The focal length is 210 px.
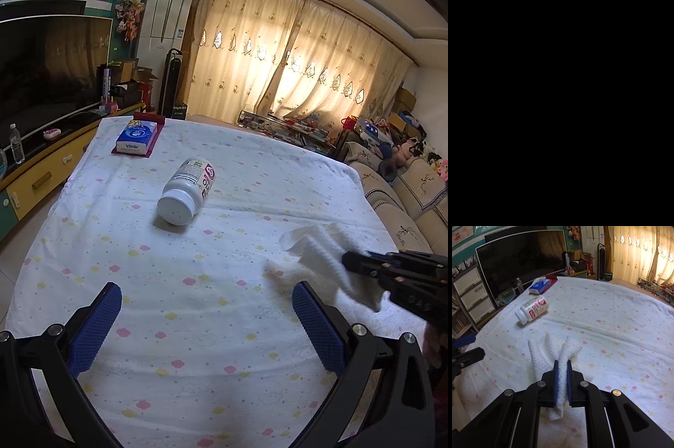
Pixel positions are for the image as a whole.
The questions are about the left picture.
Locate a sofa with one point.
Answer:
(413,206)

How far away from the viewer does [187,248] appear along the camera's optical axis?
0.212 m

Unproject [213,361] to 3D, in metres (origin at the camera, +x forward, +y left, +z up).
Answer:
(0.141, 0.006, -0.107)

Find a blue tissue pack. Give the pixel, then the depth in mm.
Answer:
(137,136), 302 mm

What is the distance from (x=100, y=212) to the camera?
8.30 inches

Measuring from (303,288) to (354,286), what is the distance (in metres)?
0.129

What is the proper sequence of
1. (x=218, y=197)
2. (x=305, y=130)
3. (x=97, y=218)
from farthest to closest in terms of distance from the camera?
(x=305, y=130) > (x=218, y=197) > (x=97, y=218)

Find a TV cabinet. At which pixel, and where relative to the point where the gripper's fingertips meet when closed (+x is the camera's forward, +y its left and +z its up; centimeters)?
[34,179], offset (68.1, 103.6, 29.4)

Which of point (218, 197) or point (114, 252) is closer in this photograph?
point (114, 252)

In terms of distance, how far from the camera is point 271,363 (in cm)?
14.9

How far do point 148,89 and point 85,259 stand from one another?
7.265 feet

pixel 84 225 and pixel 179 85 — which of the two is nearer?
pixel 84 225

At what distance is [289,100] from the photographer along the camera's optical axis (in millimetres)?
2381

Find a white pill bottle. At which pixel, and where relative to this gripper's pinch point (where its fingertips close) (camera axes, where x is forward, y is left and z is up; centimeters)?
[187, 191], offset (8.6, 2.5, 7.0)

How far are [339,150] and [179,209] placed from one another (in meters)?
2.660

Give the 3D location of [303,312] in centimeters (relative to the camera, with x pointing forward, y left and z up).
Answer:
(9.7, -4.1, -4.5)

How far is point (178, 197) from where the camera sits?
20.3cm

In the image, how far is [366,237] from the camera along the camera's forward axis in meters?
0.329

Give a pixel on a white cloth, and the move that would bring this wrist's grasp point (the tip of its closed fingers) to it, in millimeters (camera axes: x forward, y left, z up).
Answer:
(172, 310), offset (33, 30, -35)

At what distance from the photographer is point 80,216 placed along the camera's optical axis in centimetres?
19.9

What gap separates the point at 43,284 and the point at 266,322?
20.8cm

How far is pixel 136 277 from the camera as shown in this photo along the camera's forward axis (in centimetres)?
17.3
